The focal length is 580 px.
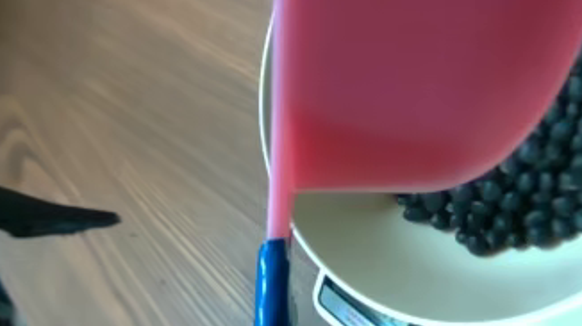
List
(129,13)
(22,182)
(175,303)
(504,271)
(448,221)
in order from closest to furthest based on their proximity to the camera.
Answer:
(504,271)
(448,221)
(175,303)
(129,13)
(22,182)

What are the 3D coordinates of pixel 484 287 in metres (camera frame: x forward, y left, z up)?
(0.208, -0.070, -0.045)

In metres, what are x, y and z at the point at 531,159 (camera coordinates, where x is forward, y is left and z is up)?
(0.215, -0.088, 0.001)

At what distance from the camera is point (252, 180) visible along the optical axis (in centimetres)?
40.6

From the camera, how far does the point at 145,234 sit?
19.75 inches

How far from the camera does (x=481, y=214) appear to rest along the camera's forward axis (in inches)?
9.15

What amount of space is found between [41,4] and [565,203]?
0.638 m

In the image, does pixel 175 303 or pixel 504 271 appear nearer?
pixel 504 271

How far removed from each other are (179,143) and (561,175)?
0.319m

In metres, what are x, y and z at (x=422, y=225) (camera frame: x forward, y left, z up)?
(0.252, -0.057, -0.027)

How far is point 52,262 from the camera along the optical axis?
64.1cm

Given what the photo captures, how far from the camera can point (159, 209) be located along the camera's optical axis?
487 millimetres

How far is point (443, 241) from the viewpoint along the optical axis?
0.244 metres

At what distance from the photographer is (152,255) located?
1.620ft

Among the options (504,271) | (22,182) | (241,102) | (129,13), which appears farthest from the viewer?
(22,182)

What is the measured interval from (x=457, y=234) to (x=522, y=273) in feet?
0.109

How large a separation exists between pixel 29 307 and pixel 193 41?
432 mm

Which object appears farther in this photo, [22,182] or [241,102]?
[22,182]

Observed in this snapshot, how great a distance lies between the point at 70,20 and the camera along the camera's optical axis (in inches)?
24.51

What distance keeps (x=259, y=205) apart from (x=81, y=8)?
1.120 ft

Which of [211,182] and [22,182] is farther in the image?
[22,182]

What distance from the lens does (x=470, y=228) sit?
0.236 meters
